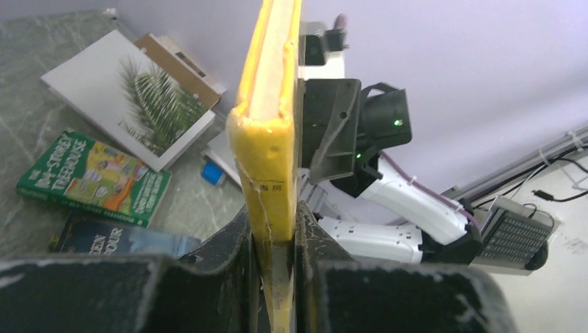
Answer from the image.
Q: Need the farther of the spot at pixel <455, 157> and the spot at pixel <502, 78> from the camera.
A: As for the spot at pixel <455, 157> and the spot at pixel <502, 78>, the farther away is the spot at pixel <455, 157>.
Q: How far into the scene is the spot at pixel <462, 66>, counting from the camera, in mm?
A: The z-distance from the camera to the spot at pixel <462, 66> is 595mm.
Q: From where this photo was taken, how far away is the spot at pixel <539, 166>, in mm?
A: In camera coordinates, the spot at pixel <539, 166> has a depth of 619mm.
